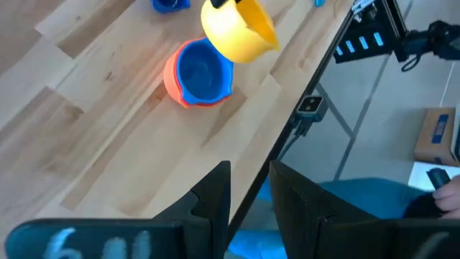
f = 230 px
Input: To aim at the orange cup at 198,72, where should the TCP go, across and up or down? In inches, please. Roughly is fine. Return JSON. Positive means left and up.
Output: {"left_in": 2, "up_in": 1}
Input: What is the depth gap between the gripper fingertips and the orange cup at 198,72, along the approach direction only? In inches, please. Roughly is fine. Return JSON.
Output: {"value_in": 9}
